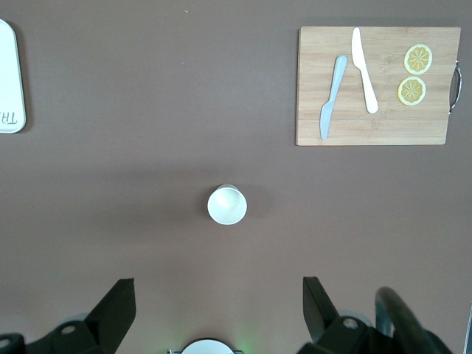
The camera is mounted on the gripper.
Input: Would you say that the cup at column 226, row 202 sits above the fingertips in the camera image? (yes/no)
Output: yes
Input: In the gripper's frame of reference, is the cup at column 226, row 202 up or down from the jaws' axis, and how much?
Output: down 3.6 cm
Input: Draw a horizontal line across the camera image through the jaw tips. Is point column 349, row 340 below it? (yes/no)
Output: yes
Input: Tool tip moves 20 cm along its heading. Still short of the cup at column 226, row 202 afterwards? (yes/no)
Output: yes
